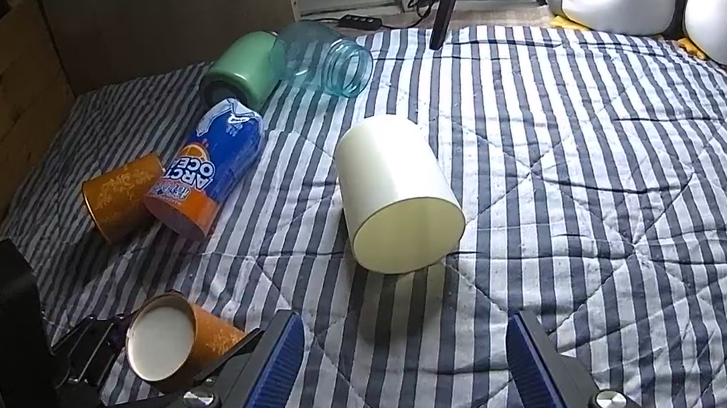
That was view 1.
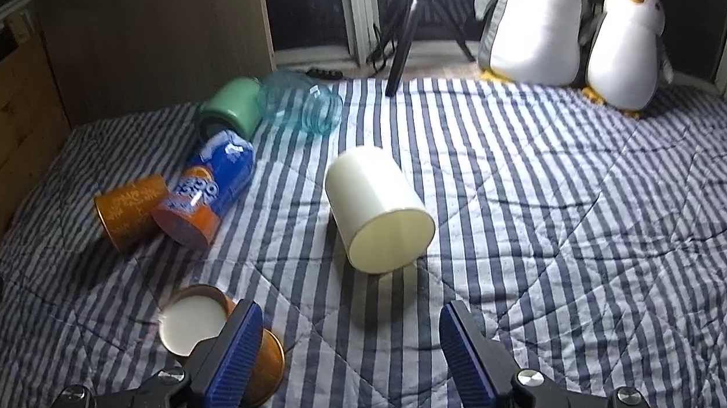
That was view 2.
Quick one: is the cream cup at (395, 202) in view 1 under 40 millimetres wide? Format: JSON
{"result": false}
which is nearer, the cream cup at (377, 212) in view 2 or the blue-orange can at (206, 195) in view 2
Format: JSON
{"result": "cream cup"}
